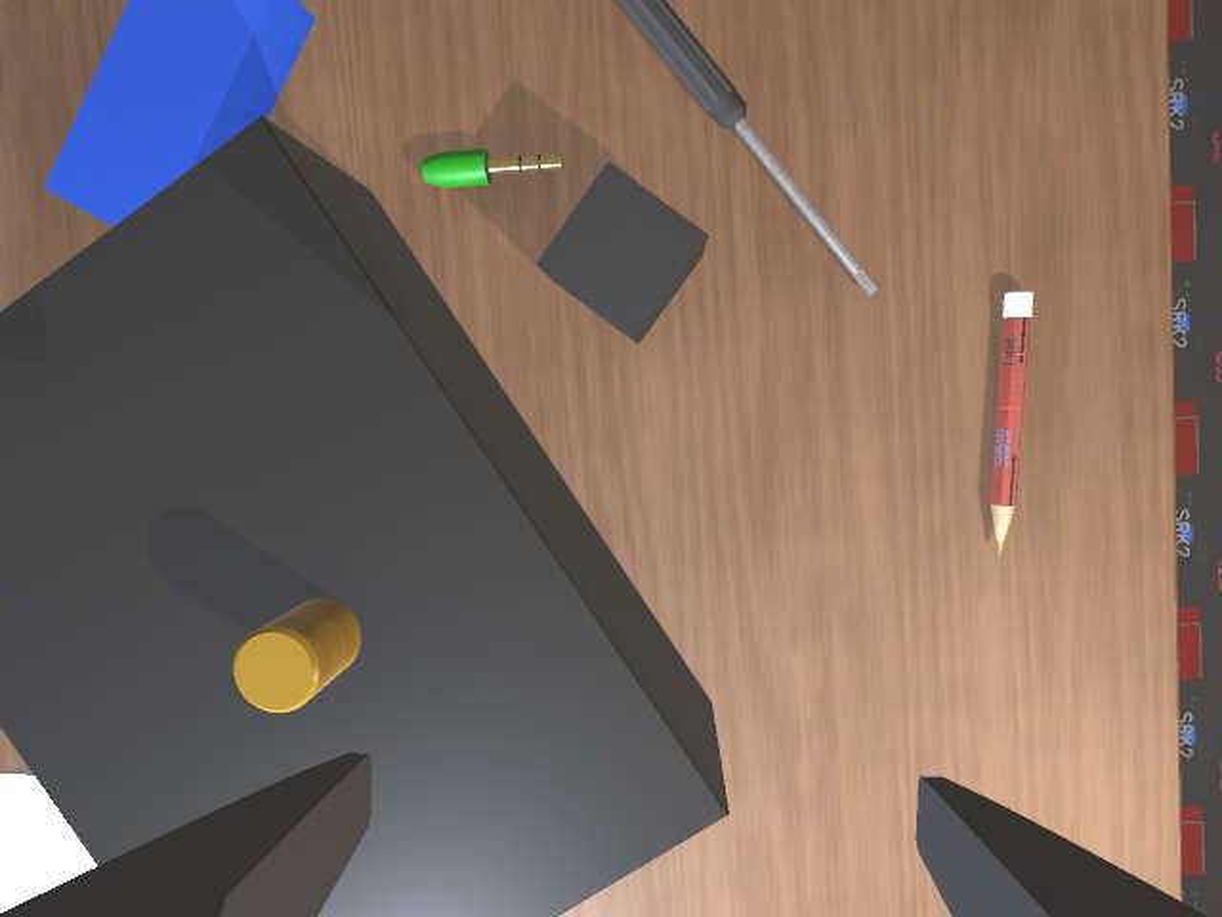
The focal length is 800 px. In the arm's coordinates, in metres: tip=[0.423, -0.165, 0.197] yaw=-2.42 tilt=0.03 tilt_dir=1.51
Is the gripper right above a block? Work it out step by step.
Block: at (174, 96)
Where the gripper would land: (653, 577)
Gap right in the image ≈ -0.179 m
Gap up in the image ≈ 0.181 m
Image right, in the arm's axes = (cos(yaw), sin(yaw)) = (cos(-2.42), sin(-2.42)) = (-0.751, -0.661)
Image up, in the arm's axes = (-sin(yaw), cos(yaw)) = (0.661, -0.751)
Move = gap right * image right + gap up * image up = -0.179 * (-0.751, -0.661) + 0.181 * (0.661, -0.751) = (0.254, -0.018) m
Target = tip + move = (0.423, -0.165) + (0.254, -0.018) = (0.677, -0.183) m
Length of the move = sqrt(0.254^2 + (-0.018)^2) = 0.255 m
Lined up (within 0.02 m)? 0.255 >= 0.02, so no
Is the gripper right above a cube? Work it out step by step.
Cube: at (623, 253)
Where the gripper would land: (653, 577)
Gap right in the image ≈ -0.013 m
Gap up in the image ≈ 0.123 m
Image right, in the arm's axes = (cos(yaw), sin(yaw)) = (cos(-2.42), sin(-2.42)) = (-0.751, -0.661)
Image up, in the arm's axes = (-sin(yaw), cos(yaw)) = (0.661, -0.751)
Move = gap right * image right + gap up * image up = -0.013 * (-0.751, -0.661) + 0.123 * (0.661, -0.751) = (0.091, -0.084) m
Target = tip + move = (0.423, -0.165) + (0.091, -0.084) = (0.514, -0.249) m
Length of the move = sqrt(0.091^2 + (-0.084)^2) = 0.124 m
Lined up (within 0.02 m)? 0.124 >= 0.02, so no
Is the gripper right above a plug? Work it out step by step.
Plug: at (482, 167)
Where the gripper would land: (653, 577)
Gap right in the image ≈ -0.069 m
Gap up in the image ≈ 0.161 m
Image right, in the arm's axes = (cos(yaw), sin(yaw)) = (cos(-2.42), sin(-2.42)) = (-0.751, -0.661)
Image up, in the arm's axes = (-sin(yaw), cos(yaw)) = (0.661, -0.751)
Move = gap right * image right + gap up * image up = -0.069 * (-0.751, -0.661) + 0.161 * (0.661, -0.751) = (0.158, -0.075) m
Target = tip + move = (0.423, -0.165) + (0.158, -0.075) = (0.581, -0.240) m
Length of the move = sqrt(0.158^2 + (-0.075)^2) = 0.175 m
Lined up (within 0.02 m)? 0.175 >= 0.02, so no
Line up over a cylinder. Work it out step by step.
Cylinder: at (296, 654)
Where the gripper would land: (653, 577)
Gap right in the image ≈ -0.093 m
Gap up in the image ≈ 0.005 m, ignoring height (the point only appears below the landing spot because of the viewpoint)
Image right, in the arm's axes = (cos(yaw), sin(yaw)) = (cos(-2.42), sin(-2.42)) = (-0.751, -0.661)
Image up, in the arm's axes = (-sin(yaw), cos(yaw)) = (0.661, -0.751)
Move = gap right * image right + gap up * image up = -0.093 * (-0.751, -0.661) + 0.005 * (0.661, -0.751) = (0.073, 0.058) m
Target = tip + move = (0.423, -0.165) + (0.073, 0.058) = (0.496, -0.107) m
Length of the move = sqrt(0.073^2 + 0.058^2) = 0.093 m
Lined up before the move (within 0.02 m)? 0.093 >= 0.02, so no
